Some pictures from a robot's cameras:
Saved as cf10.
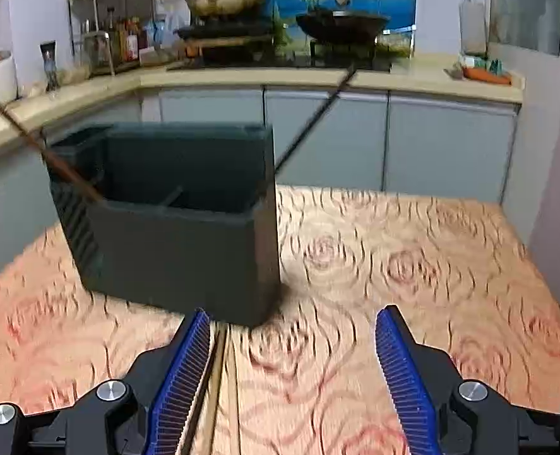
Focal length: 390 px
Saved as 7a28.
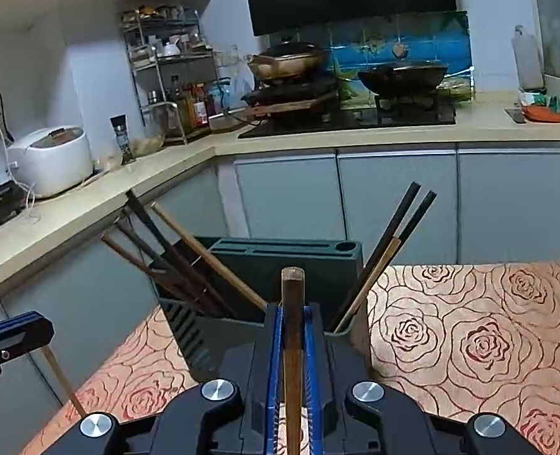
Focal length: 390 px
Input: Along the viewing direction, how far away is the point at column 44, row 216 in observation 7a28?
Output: 911 millimeters
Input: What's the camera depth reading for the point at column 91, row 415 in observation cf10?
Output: 67 millimeters
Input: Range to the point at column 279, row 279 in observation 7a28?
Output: 370 millimeters
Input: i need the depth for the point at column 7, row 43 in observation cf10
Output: 988 millimeters
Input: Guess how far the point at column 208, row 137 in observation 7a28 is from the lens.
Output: 1546 millimeters
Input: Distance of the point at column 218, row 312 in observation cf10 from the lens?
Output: 338 millimeters
